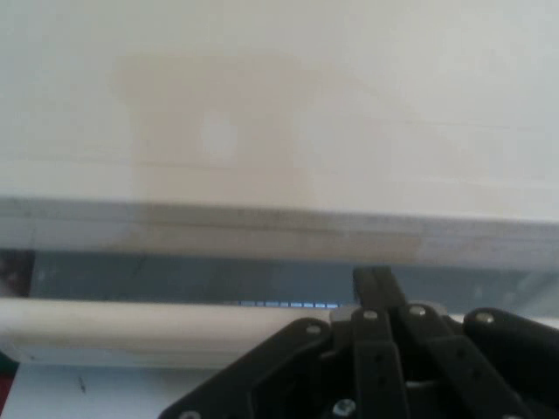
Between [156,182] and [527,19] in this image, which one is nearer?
[156,182]

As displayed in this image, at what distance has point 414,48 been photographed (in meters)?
0.304

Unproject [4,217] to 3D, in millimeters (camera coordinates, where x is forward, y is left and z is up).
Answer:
(247, 127, -4)

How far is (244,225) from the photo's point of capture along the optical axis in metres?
0.255

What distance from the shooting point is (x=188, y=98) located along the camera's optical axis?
0.888ft

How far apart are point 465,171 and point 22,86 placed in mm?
224

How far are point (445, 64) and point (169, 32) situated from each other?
0.507 ft

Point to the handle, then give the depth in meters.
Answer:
[131,325], 0.228 meters

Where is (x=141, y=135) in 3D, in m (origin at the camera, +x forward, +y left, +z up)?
(0.256, 0.067, 0.035)

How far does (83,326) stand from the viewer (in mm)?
225

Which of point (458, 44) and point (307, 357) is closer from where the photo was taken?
point (307, 357)

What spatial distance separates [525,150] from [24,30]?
0.891 feet

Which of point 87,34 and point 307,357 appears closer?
point 307,357

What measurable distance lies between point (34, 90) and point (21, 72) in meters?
0.015

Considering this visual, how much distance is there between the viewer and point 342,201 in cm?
24.7

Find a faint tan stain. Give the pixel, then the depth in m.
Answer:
[218,131], 0.262 m

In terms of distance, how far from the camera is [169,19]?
29.7cm

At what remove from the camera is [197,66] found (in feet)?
0.925

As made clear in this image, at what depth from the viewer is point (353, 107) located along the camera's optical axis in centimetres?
27.8
